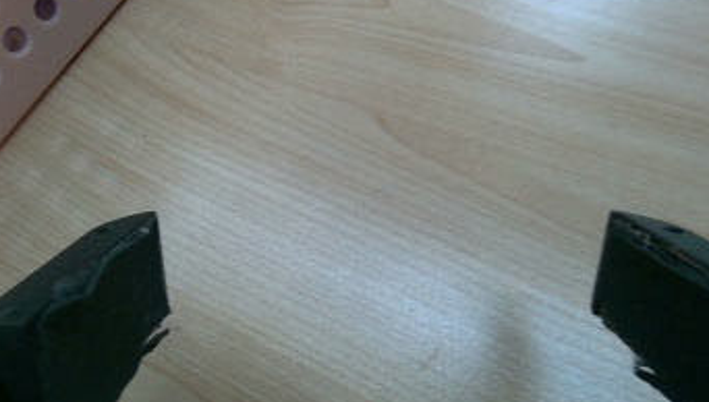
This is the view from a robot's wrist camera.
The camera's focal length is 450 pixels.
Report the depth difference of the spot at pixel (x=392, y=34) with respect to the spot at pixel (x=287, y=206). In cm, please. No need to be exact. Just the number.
3
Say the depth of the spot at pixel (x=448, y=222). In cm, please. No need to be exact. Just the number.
14
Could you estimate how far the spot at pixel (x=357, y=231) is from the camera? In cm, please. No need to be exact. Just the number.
14
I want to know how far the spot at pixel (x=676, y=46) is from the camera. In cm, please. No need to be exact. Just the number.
16
